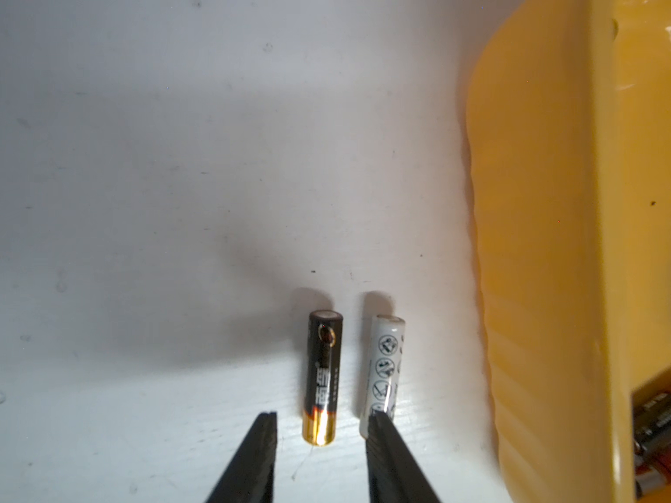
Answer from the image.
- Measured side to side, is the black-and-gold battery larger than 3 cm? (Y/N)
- N.
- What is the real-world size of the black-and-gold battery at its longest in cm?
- 5.2 cm.
